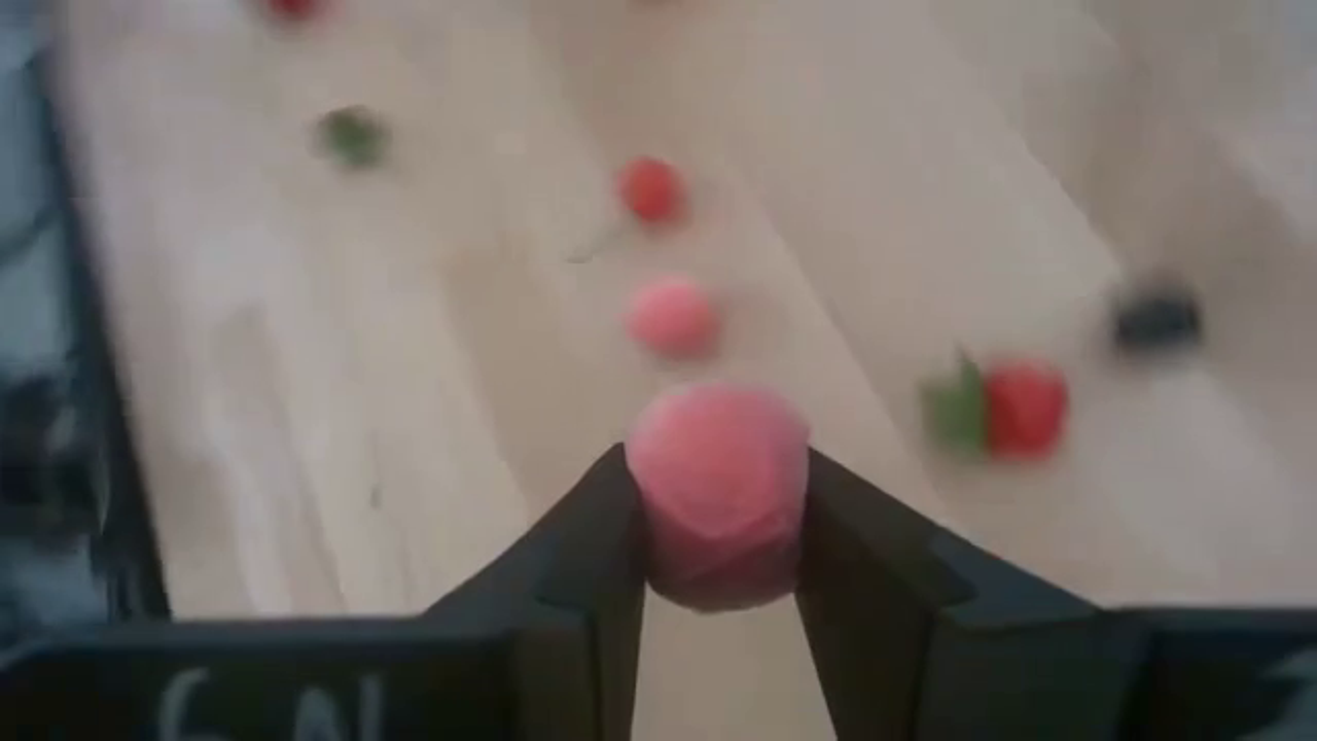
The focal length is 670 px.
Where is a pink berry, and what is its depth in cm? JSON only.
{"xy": [715, 490], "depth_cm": 8.7}
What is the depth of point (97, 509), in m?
0.311
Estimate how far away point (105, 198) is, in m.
0.388
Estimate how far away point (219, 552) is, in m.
0.308
